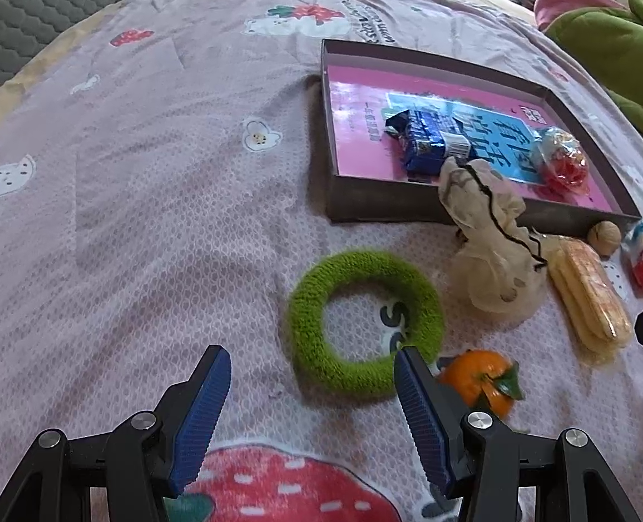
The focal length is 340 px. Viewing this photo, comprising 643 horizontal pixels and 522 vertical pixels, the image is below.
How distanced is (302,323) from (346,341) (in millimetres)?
28

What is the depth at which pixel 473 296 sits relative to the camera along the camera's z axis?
0.153 meters

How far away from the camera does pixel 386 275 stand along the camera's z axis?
17.2 cm

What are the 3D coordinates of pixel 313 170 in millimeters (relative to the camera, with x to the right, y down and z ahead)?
(-5, -60, 225)

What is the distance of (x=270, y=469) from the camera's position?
0.399ft

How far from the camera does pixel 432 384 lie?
9.2 cm

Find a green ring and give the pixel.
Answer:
(366, 321)

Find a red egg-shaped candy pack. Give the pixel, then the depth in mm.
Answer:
[566, 160], 222 mm

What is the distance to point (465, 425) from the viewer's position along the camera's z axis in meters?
0.073

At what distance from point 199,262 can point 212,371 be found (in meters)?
0.084

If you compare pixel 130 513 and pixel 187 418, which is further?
pixel 187 418

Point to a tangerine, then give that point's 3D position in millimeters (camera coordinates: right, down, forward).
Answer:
(481, 380), at (71, 53, 134)

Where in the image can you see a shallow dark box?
(330, 149)

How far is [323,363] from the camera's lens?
14.2 centimetres

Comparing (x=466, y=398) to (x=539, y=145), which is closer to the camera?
(x=466, y=398)

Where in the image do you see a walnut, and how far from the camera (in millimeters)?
(605,235), 204 millimeters

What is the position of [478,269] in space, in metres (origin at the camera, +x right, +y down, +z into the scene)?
(0.072, 0.004, 0.146)

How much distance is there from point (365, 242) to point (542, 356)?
0.126 metres

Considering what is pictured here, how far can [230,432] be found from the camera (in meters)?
0.128

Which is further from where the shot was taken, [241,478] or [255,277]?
[255,277]

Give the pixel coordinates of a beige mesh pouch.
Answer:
[494,249]

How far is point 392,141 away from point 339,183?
98 millimetres

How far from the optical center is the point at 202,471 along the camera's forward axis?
11.3 cm
